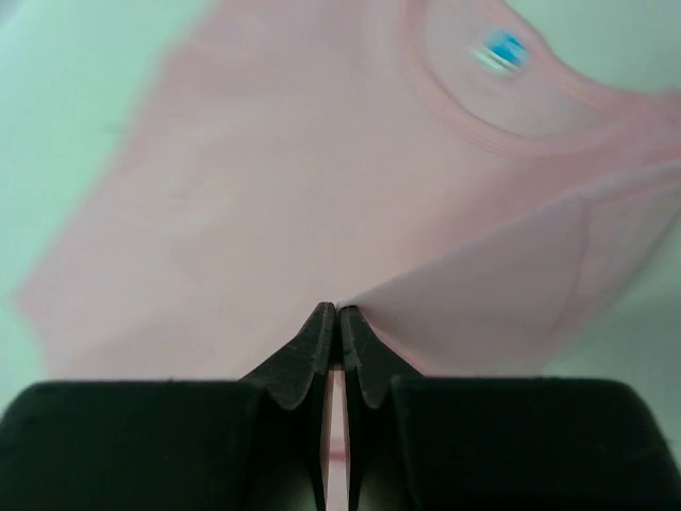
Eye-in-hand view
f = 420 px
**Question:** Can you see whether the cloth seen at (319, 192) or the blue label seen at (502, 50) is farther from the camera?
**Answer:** The cloth

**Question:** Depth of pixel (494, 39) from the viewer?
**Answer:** 26.1 centimeters

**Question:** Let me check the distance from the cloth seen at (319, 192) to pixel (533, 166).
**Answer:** 15.0 centimeters

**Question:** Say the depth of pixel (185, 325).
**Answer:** 39.3 centimeters

